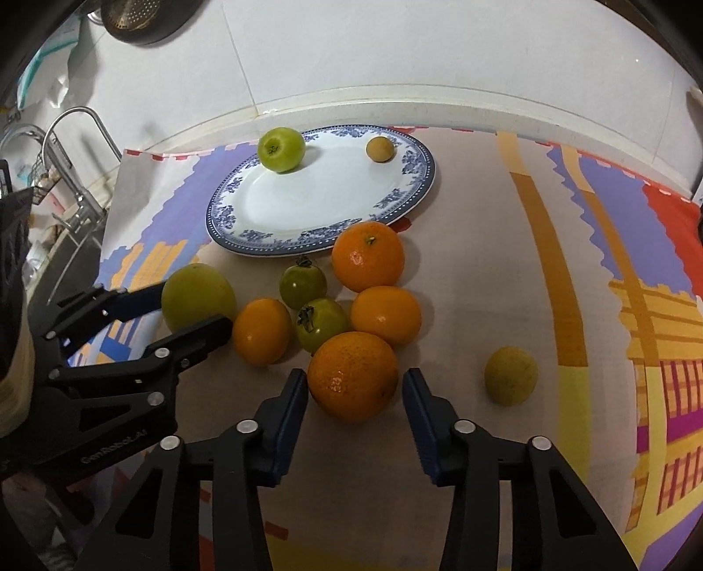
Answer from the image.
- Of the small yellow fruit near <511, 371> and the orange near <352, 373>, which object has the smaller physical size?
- the small yellow fruit
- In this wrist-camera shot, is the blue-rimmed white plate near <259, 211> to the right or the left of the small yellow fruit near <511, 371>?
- left
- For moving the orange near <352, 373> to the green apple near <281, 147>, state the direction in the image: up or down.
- up
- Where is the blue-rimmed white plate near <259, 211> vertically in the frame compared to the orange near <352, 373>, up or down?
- up
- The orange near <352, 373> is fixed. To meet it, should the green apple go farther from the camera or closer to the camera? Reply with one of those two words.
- closer
